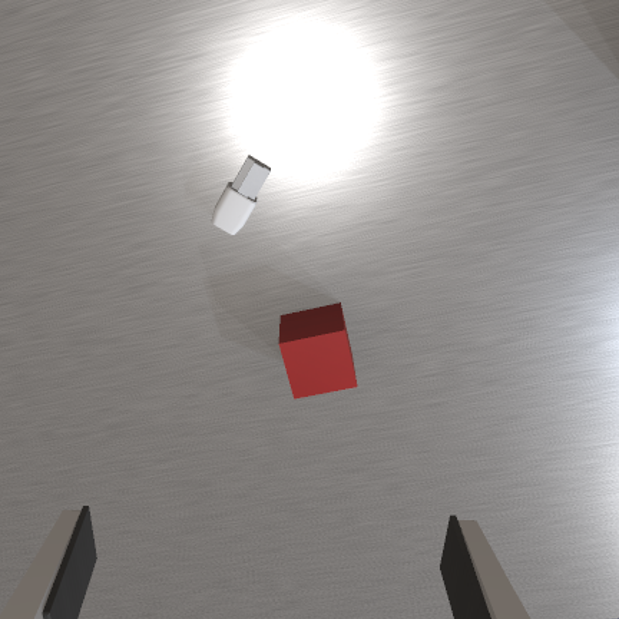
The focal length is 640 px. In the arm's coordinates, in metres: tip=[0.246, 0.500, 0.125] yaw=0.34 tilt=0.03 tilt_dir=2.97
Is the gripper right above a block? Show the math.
Block: at (317, 351)
Where the gripper would land: (285, 210)
Gap right in the image ≈ 0.017 m
Gap up in the image ≈ -0.058 m
Image right, in the arm's axes = (cos(yaw), sin(yaw)) = (cos(0.34), sin(0.34)) = (0.943, 0.333)
Image up, in the arm's axes = (-sin(yaw), cos(yaw)) = (-0.333, 0.943)
Move = gap right × image right + gap up × image up = 0.017 × (0.943, 0.333) + (-0.058) × (-0.333, 0.943) = (0.035, -0.049) m
Goal = tip + move = (0.246, 0.500) + (0.035, -0.049) = (0.281, 0.451) m
Distance to move = √(0.035² + (-0.049)²) = 0.060 m
Lined up (within 0.02 m)? 0.060 ≥ 0.02, so no
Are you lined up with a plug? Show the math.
Plug: at (240, 197)
Where the gripper would land: (285, 210)
Gap right in the image ≈ -0.020 m
Gap up in the image ≈ 0.009 m
Image right, in the arm's axes = (cos(yaw), sin(yaw)) = (cos(0.34), sin(0.34)) = (0.943, 0.333)
Image up, in the arm's axes = (-sin(yaw), cos(yaw)) = (-0.333, 0.943)
Move = gap right × image right + gap up × image up = -0.020 × (0.943, 0.333) + 0.009 × (-0.333, 0.943) = (-0.022, 0.002) m
Goal = tip + move = (0.246, 0.500) + (-0.022, 0.002) = (0.224, 0.502) m
Distance to move = √((-0.022)² + 0.002²) = 0.022 m
Lined up (within 0.02 m)? 0.022 ≥ 0.02, so no
